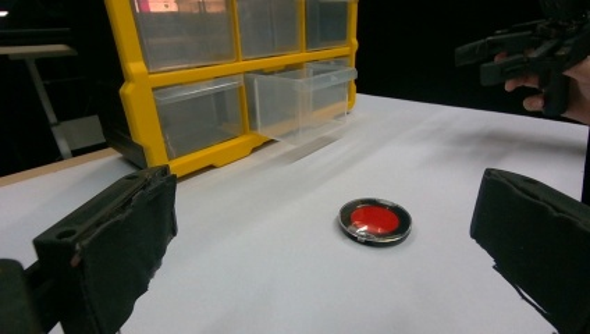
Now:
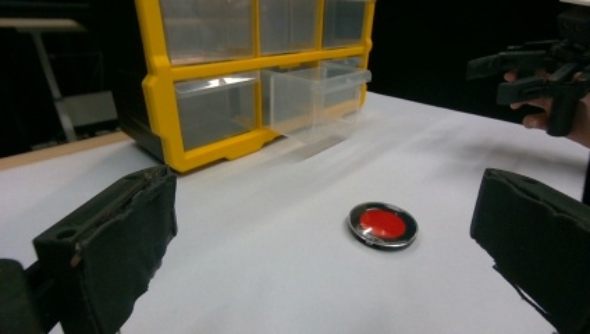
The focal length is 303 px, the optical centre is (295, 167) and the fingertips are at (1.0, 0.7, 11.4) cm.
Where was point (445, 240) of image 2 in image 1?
[441, 231]
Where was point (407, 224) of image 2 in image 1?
[400, 218]
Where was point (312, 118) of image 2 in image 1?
[299, 118]
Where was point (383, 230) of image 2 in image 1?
[375, 225]
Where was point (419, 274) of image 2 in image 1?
[415, 269]
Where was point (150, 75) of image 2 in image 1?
[127, 83]
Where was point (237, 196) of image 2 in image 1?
[224, 202]
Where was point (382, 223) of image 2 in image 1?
[374, 219]
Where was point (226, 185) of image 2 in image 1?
[213, 192]
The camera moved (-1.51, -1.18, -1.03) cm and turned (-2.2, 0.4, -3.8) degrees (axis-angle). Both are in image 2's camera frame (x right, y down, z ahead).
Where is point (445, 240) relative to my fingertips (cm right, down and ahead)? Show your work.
Match in image 1: (441, 231)
Lens distortion: small
Corrected for the turn = (441, 231) rotated by (2.2, -0.4, 3.8) degrees = (433, 228)
Disparity in x = 433 - 445 = -12 px
Pixels from centre = 433 - 295 = 138 px
Depth = (focal length * move right - pixels from centre * move ahead) / disparity = (303 * (-1.51) - 138 * (-1.03)) / (-12) = (-457.53 - (-142.14)) / (-12) = -315.39 / (-12) = 26.3 cm
Right of the camera ~ 13.2 cm
Down from the camera ~ 6.4 cm
Offset = (right, down, depth) - fingertips = (13.2, 6.4, 26.3) - (1.0, 0.7, 11.4) = (12.2, 5.7, 14.9) cm
Would the fingertips close on that exact spot? no
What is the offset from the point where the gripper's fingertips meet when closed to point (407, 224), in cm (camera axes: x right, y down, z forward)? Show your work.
Match in image 1: (400, 218)
Lens distortion: small
Corrected for the turn = (400, 218) rotated by (2.2, -0.4, 3.8) degrees = (394, 213)
Disparity in x = 394 - 407 = -13 px
Pixels from centre = 394 - 295 = 99 px
Depth = (focal length * move right - pixels from centre * move ahead) / disparity = (303 * (-1.51) - 99 * (-1.03)) / (-13) = (-457.53 - (-101.97)) / (-13) = -355.56 / (-13) = 27.4 cm
Right of the camera = (x - centre x) * depth / focal length = (407 - 295) * 27.4 / 303 = 10.1 cm
Down from the camera = (y - centre y) * depth / focal length = (224 - 167) * 27.4 / 303 = 5.2 cm
Offset = (right, down, depth) - fingertips = (10.1, 5.2, 27.4) - (1.0, 0.7, 11.4) = (9.1, 4.5, 16.0) cm
Would the fingertips close on that exact spot? no
